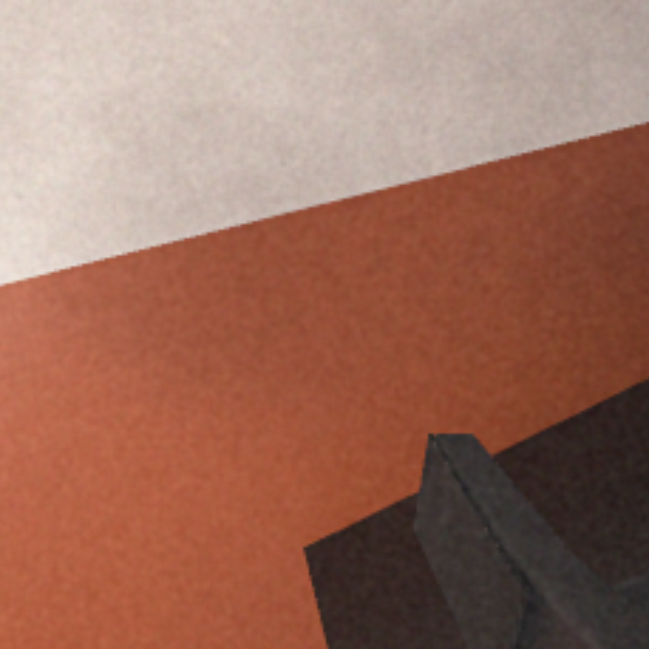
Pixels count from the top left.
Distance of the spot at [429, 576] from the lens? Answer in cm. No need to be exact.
19 centimetres

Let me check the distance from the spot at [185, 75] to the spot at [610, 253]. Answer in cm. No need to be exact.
11 centimetres

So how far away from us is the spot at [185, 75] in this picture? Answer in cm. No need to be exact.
16 centimetres

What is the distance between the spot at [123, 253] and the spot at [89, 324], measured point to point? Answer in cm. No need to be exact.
2 centimetres

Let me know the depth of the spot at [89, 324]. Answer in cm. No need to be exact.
18 centimetres

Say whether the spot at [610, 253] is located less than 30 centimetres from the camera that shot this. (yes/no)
Yes

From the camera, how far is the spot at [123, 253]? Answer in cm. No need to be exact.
17 centimetres

